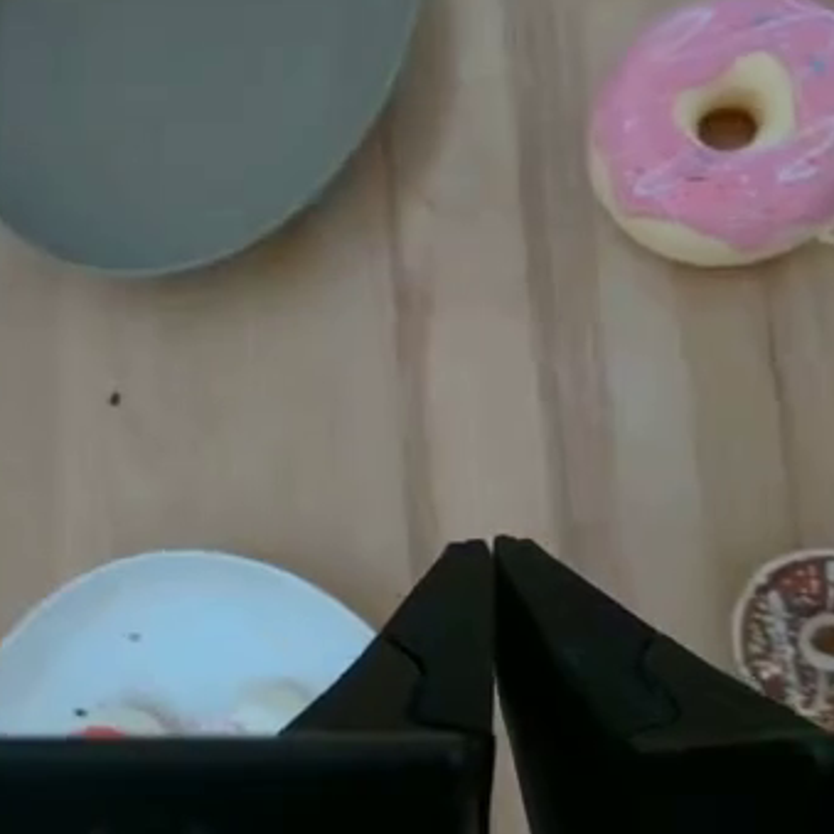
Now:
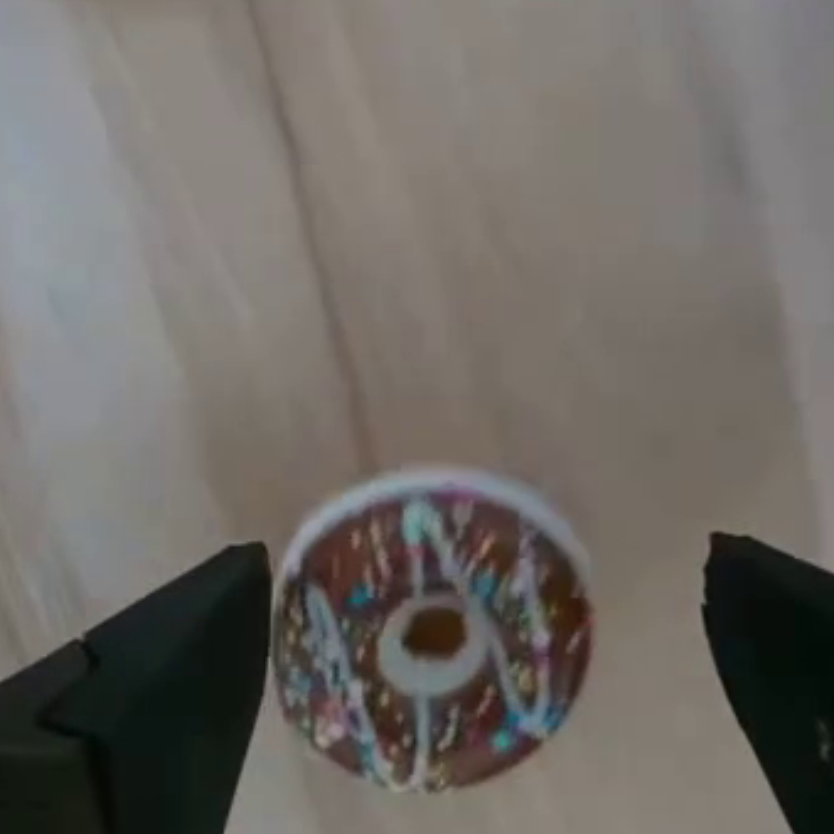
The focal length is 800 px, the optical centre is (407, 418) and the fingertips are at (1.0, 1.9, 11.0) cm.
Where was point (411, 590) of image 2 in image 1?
[825, 607]
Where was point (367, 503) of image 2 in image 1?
[808, 557]
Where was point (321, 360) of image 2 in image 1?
[778, 481]
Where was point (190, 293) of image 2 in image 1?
[712, 440]
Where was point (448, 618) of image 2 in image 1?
out of view
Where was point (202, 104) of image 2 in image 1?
[734, 353]
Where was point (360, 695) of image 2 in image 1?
[790, 654]
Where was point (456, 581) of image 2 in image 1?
out of view
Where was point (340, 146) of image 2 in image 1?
[806, 383]
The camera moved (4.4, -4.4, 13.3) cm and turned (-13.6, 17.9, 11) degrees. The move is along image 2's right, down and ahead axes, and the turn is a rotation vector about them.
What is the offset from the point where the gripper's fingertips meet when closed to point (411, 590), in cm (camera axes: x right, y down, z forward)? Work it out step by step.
Match in image 1: (825, 607)
Lens distortion: small
Corrected for the turn = (825, 607) rotated by (13.6, -17.9, -11) degrees = (547, 354)
Parallax in y = 354 - 590 = -236 px
Pixels from centre = 354 - 418 = -64 px
Depth = (focal length * move down - pixels from centre * move ahead) / parallax = (800 * (-4.4) - (-64) * 13.3) / (-236) = (-3520 - (-851.2)) / (-236) = -2668.8 / (-236) = 11.3 cm
Right of the camera = (x - centre x) * depth / focal length = (411 - 407) * 11.3 / 800 = 0.1 cm
Down from the camera = (y - centre y) * depth / focal length = (590 - 418) * 11.3 / 800 = 2.4 cm
Offset = (right, down, depth) - fingertips = (0.1, 2.4, 11.3) - (1.0, 1.9, 11.0) = (-0.9, 0.5, 0.3) cm
Would the fingertips close on that exact spot? yes
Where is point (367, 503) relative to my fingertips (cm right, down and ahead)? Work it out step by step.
Match in image 1: (808, 557)
Lens distortion: small
Corrected for the turn = (808, 557) rotated by (13.6, -17.9, -11) degrees = (529, 313)
Parallax in y = 313 - 503 = -190 px
Pixels from centre = 313 - 418 = -105 px
Depth = (focal length * move down - pixels from centre * move ahead) / parallax = (800 * (-4.4) - (-105) * 13.3) / (-190) = (-3520 - (-1396.5)) / (-190) = -2123.5 / (-190) = 11.2 cm
Right of the camera = (x - centre x) * depth / focal length = (367 - 407) * 11.2 / 800 = -0.6 cm
Down from the camera = (y - centre y) * depth / focal length = (503 - 418) * 11.2 / 800 = 1.2 cm
Offset = (right, down, depth) - fingertips = (-0.6, 1.2, 11.2) - (1.0, 1.9, 11.0) = (-1.6, -0.7, 0.2) cm
Would the fingertips close on that exact spot? yes
